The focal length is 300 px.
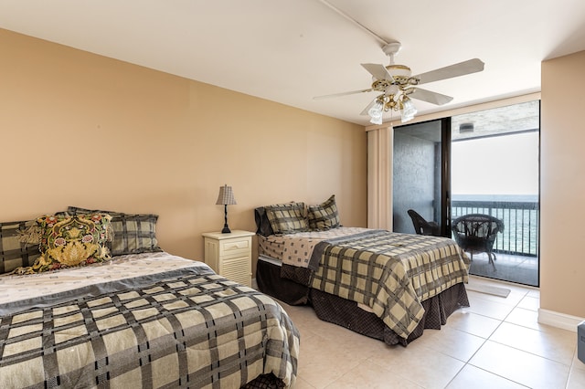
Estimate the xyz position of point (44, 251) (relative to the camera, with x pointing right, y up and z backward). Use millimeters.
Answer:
(-1758, -405, -2102)

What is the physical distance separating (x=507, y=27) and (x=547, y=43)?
21.8 inches

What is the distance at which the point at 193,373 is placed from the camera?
1.32m

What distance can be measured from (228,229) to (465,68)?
2647 mm

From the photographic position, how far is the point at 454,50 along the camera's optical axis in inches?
101

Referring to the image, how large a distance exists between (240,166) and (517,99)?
11.7 ft

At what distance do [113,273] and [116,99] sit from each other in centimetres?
169

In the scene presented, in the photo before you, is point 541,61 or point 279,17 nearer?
point 279,17

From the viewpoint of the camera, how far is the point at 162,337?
4.17 ft

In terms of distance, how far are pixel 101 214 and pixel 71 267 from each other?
53cm

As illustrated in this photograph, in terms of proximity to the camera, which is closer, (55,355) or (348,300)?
(55,355)

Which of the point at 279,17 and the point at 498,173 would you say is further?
the point at 498,173

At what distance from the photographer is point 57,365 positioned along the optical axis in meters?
1.06

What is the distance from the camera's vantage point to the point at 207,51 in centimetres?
261

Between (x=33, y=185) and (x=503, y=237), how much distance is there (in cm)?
535

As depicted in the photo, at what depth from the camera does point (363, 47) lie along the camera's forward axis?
2.52 m

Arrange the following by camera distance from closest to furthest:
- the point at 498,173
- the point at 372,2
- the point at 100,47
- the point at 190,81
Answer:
the point at 372,2 → the point at 100,47 → the point at 190,81 → the point at 498,173

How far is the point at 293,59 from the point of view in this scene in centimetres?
275

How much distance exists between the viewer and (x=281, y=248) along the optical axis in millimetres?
3418

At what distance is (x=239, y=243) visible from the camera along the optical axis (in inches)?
128

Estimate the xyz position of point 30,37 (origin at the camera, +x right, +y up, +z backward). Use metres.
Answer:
(-2.08, 1.25, -2.36)

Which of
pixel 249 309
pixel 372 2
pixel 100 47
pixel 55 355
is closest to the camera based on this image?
pixel 55 355

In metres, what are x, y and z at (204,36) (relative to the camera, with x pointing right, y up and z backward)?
(-0.70, 1.25, -2.35)
